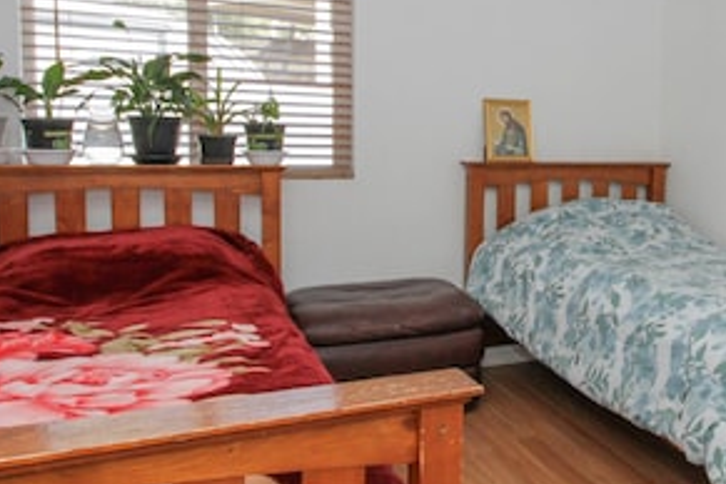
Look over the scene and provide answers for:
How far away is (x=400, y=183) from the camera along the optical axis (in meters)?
3.16

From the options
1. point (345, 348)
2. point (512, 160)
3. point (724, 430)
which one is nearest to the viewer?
point (724, 430)

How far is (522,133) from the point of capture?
321 centimetres

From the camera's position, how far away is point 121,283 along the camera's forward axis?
7.76ft

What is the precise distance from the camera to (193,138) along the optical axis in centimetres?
297

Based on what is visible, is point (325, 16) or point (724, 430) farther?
point (325, 16)

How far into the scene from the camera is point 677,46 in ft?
10.6

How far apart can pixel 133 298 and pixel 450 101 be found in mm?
1552

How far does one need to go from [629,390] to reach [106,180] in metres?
1.86

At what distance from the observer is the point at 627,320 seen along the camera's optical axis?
2108 mm

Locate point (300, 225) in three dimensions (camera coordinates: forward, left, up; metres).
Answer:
(3.09, 0.23, 0.08)

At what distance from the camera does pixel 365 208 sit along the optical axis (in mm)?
3145

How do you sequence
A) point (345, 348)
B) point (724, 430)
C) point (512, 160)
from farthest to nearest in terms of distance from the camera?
1. point (512, 160)
2. point (345, 348)
3. point (724, 430)

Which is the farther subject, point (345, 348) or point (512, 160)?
point (512, 160)

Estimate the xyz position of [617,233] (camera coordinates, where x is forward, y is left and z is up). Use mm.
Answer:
(2855, -1067, 33)

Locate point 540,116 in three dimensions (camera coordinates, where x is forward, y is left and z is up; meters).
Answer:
(3.27, -0.84, 0.60)

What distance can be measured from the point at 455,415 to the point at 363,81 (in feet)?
7.19

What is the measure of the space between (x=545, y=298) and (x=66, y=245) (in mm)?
1564

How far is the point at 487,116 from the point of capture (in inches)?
125

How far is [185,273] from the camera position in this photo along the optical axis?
239 centimetres

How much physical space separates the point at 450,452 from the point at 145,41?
2285 mm

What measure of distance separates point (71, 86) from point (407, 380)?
80.2 inches

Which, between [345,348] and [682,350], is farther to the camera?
[345,348]
